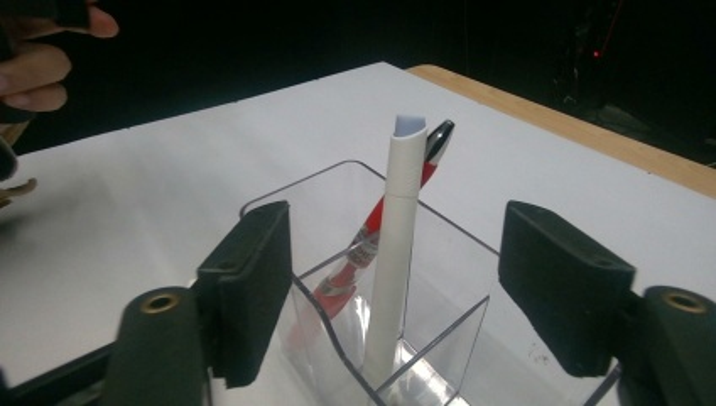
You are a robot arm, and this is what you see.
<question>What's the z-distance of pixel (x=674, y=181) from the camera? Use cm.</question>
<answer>Looks like 36.1 centimetres.</answer>
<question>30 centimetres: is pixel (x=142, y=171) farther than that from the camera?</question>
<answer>Yes</answer>
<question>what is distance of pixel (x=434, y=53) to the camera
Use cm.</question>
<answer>About 145.9 centimetres.</answer>
